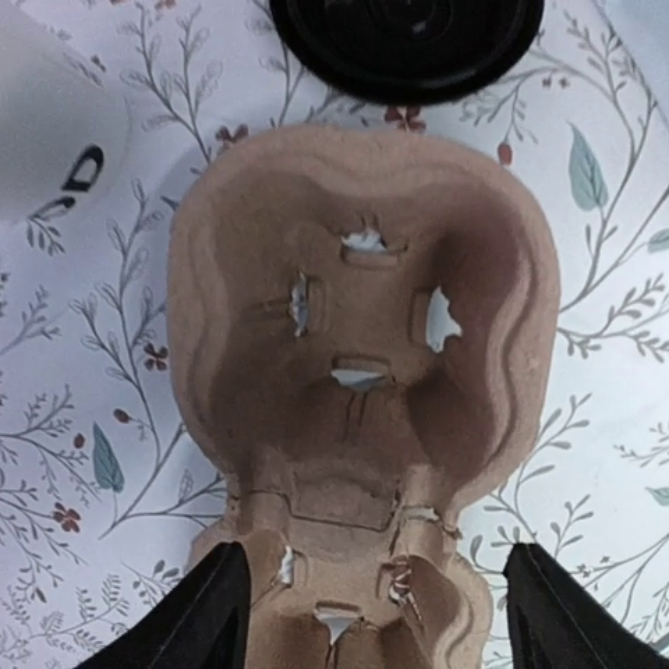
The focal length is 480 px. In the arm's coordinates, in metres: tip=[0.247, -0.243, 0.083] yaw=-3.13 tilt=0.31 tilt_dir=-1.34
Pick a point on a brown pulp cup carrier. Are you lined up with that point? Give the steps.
Brown pulp cup carrier: at (317, 243)
Where the gripper would land: (386, 494)
Error right in the image ≈ -0.025 m
Error up in the image ≈ 0.070 m
Image right, in the arm's axes = (cos(yaw), sin(yaw)) = (cos(-3.13), sin(-3.13)) = (-1.000, -0.012)
Image up, in the arm's axes = (-sin(yaw), cos(yaw)) = (0.012, -1.000)
Move = error right × image right + error up × image up = -0.025 × (-1.000, -0.012) + 0.070 × (0.012, -1.000) = (0.026, -0.070) m
Target = tip + move = (0.247, -0.243) + (0.026, -0.070) = (0.273, -0.313) m
Distance to move = √(0.026² + (-0.070)²) = 0.075 m
Lined up (within 0.02 m)? 0.075 ≥ 0.02, so no
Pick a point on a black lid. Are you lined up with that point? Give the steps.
Black lid: at (388, 52)
Where the gripper would land: (386, 494)
Error right in the image ≈ -0.001 m
Error up in the image ≈ 0.137 m
Image right, in the arm's axes = (cos(yaw), sin(yaw)) = (cos(-3.13), sin(-3.13)) = (-1.000, -0.012)
Image up, in the arm's axes = (-sin(yaw), cos(yaw)) = (0.012, -1.000)
Move = error right × image right + error up × image up = -0.001 × (-1.000, -0.012) + 0.137 × (0.012, -1.000) = (0.003, -0.137) m
Target = tip + move = (0.247, -0.243) + (0.003, -0.137) = (0.250, -0.380) m
Distance to move = √(0.003² + (-0.137)²) = 0.137 m
Lined up (within 0.02 m)? 0.137 ≥ 0.02, so no
